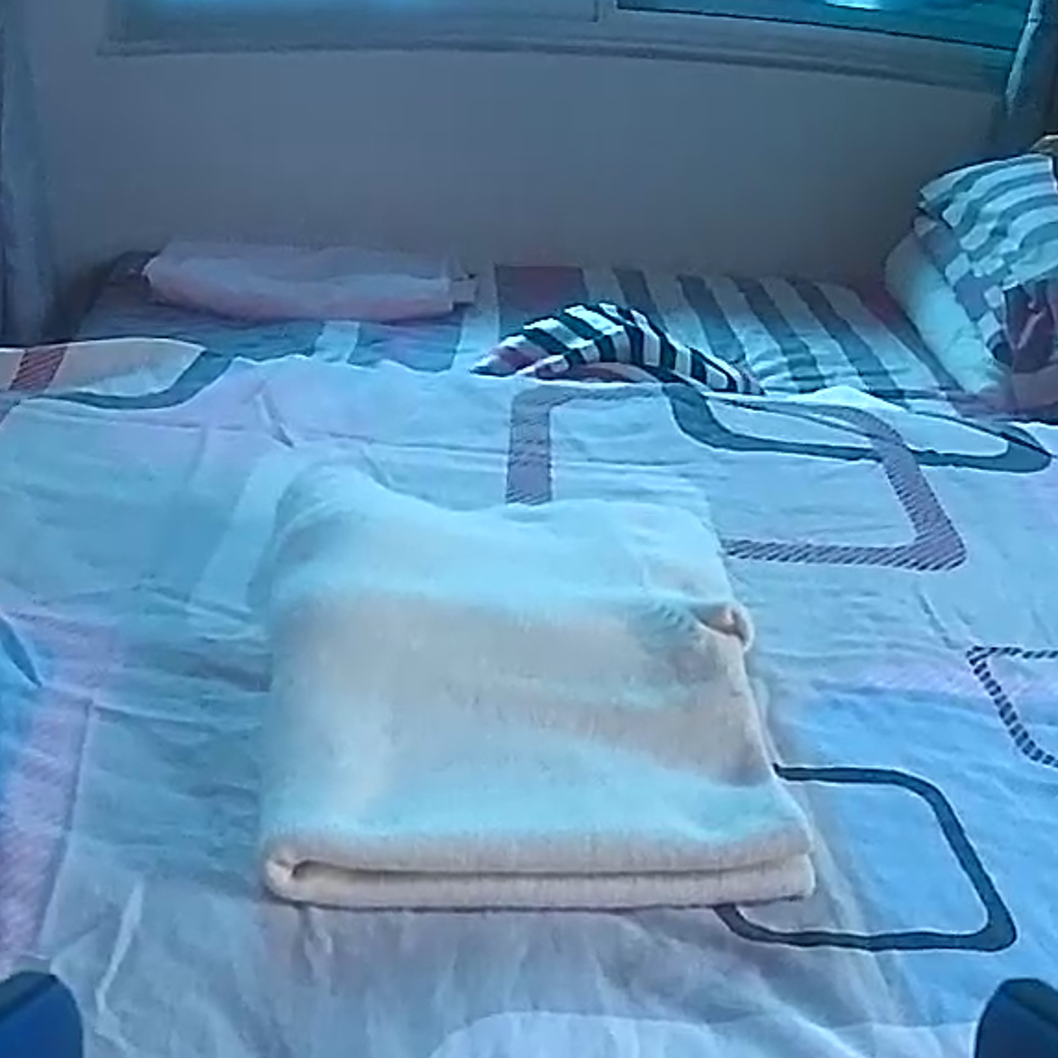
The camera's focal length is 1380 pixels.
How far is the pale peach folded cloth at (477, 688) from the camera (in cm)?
52.4
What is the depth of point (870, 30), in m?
2.239
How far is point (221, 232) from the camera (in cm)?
228.2
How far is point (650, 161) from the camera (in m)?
2.279
